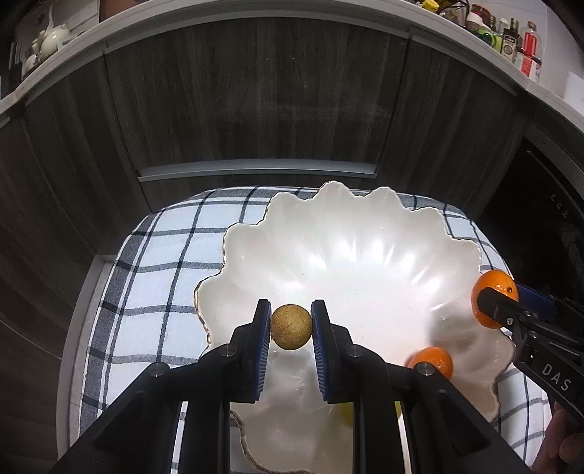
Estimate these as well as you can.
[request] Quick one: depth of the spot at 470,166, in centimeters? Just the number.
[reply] 48.8
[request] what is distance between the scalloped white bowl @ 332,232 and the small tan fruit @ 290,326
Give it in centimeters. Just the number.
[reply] 16.3
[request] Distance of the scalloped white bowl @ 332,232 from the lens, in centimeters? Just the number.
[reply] 25.5
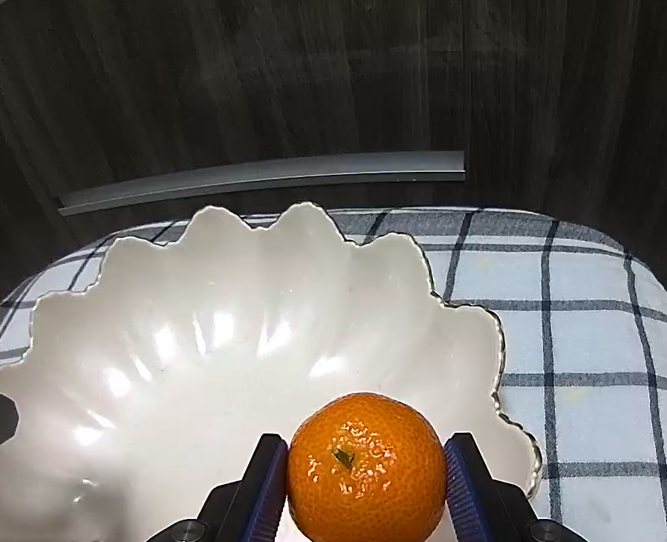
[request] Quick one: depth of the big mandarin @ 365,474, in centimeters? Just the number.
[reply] 10.0
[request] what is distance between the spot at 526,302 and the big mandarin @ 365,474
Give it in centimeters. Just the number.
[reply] 20.2
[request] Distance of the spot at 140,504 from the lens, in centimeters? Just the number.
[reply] 20.9
